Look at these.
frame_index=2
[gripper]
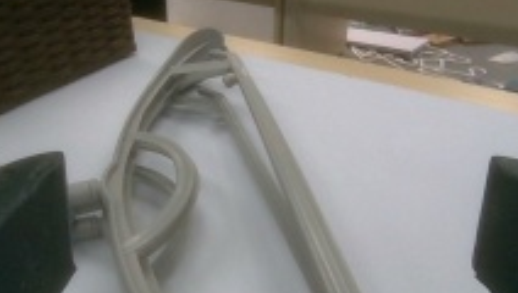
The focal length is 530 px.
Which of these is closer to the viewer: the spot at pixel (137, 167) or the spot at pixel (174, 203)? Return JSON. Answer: {"result": "spot at pixel (174, 203)"}
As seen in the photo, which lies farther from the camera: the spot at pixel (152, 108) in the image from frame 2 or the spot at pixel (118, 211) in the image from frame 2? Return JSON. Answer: {"result": "spot at pixel (152, 108) in the image from frame 2"}
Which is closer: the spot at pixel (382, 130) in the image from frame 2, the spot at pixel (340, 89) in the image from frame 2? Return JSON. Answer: {"result": "spot at pixel (382, 130) in the image from frame 2"}
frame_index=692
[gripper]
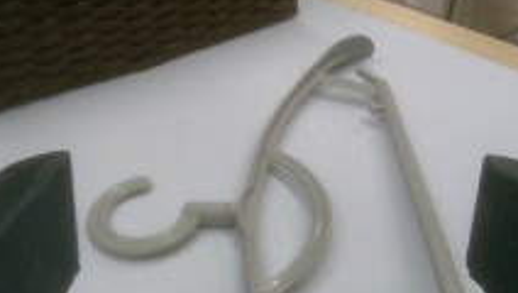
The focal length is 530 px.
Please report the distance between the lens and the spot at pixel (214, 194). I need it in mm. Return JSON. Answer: {"result_mm": 319}
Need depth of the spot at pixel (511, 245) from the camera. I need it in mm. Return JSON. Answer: {"result_mm": 91}
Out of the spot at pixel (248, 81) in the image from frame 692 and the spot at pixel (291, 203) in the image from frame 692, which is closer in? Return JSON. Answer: {"result": "spot at pixel (291, 203) in the image from frame 692"}
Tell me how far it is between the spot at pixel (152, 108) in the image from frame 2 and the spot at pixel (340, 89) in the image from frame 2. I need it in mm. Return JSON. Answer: {"result_mm": 181}
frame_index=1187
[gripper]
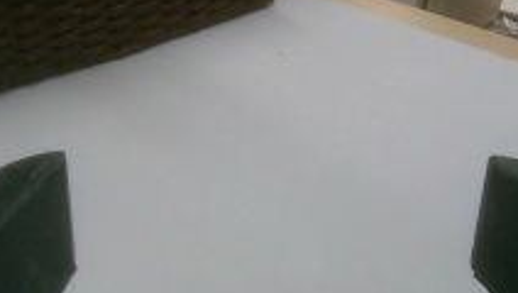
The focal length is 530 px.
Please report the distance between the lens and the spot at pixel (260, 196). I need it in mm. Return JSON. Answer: {"result_mm": 305}
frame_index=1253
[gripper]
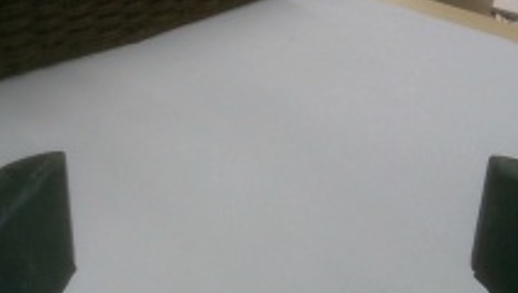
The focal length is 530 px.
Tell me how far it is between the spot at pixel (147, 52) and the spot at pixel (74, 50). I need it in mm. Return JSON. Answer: {"result_mm": 59}
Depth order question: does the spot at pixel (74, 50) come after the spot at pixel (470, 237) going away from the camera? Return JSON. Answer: {"result": true}
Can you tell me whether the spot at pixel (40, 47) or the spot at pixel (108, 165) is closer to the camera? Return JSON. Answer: {"result": "spot at pixel (108, 165)"}
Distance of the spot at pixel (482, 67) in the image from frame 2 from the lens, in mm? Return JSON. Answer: {"result_mm": 2339}
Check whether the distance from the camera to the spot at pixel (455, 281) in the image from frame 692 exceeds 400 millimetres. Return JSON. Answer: {"result": false}
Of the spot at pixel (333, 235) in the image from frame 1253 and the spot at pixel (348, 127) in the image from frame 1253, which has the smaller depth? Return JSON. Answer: {"result": "spot at pixel (333, 235) in the image from frame 1253"}
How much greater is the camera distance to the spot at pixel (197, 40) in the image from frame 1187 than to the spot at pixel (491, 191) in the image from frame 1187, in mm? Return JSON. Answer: {"result_mm": 376}
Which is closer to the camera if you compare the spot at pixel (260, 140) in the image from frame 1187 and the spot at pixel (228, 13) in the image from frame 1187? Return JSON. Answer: {"result": "spot at pixel (260, 140) in the image from frame 1187"}
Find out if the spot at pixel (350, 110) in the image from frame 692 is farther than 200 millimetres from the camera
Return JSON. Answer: {"result": true}
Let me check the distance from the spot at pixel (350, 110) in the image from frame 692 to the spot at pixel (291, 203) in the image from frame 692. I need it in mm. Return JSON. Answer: {"result_mm": 115}
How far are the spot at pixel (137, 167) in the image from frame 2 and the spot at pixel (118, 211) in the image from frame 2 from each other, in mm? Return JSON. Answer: {"result_mm": 70}
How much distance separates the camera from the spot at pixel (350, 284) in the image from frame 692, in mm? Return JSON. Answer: {"result_mm": 268}
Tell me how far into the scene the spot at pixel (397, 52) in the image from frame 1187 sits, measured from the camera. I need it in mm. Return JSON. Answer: {"result_mm": 466}
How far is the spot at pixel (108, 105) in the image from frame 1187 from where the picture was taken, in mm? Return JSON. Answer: {"result_mm": 380}
